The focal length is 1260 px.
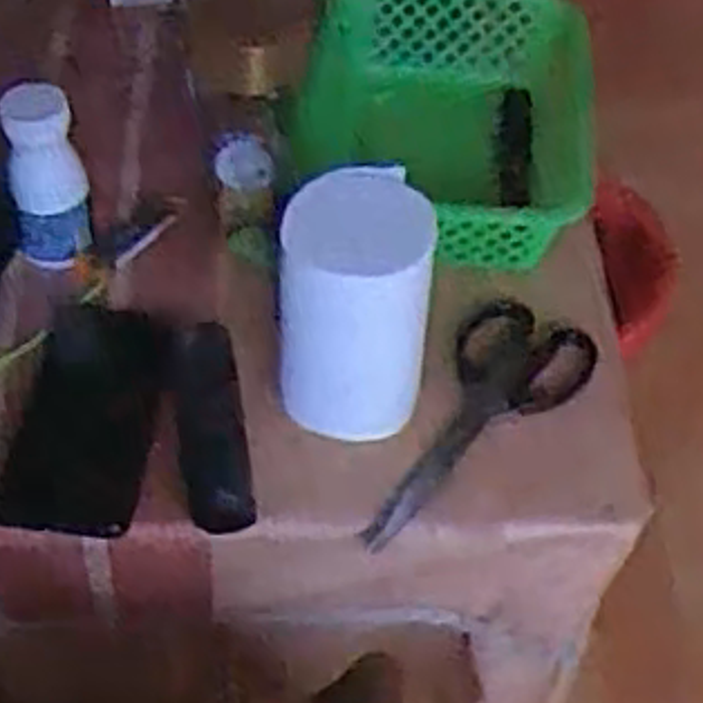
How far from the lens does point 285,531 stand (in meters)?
0.672

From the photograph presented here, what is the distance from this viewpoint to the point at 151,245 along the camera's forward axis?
31.49 inches

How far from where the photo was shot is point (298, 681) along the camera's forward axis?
0.767 m

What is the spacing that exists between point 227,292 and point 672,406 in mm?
703

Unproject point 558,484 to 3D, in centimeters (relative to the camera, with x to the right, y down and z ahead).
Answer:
(11.4, 7.4, 69.6)

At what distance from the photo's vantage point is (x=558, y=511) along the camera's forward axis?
687 mm

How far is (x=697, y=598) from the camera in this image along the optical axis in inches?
44.24

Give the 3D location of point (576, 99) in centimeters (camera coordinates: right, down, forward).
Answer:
(17.2, -19.1, 99.5)

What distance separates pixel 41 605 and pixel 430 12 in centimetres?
49.4

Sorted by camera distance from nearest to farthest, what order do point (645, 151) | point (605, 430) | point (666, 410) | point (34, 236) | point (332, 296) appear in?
point (332, 296) < point (605, 430) < point (34, 236) < point (666, 410) < point (645, 151)

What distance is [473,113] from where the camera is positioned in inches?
37.63

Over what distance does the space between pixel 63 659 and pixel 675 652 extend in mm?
600

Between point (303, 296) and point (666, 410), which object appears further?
point (666, 410)

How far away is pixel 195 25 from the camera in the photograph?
0.897 meters

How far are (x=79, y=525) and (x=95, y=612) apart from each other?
69 mm

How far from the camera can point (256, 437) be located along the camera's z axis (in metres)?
0.748

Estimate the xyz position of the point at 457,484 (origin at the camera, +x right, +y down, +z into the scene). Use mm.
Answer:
(59, 74, 694)

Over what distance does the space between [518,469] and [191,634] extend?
219mm

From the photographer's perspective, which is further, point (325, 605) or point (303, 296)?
point (325, 605)

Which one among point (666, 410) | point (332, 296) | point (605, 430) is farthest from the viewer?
point (666, 410)

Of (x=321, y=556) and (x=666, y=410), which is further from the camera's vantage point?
(x=666, y=410)

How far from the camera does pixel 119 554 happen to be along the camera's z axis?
673mm

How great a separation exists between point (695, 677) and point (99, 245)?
67.2 centimetres
